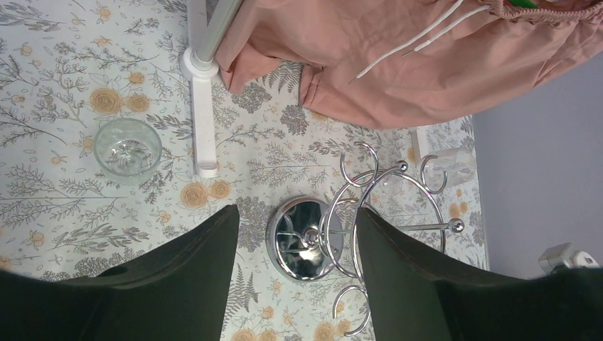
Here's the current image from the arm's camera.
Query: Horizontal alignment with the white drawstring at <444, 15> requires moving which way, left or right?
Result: right
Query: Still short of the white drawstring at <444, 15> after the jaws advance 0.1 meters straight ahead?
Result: Yes
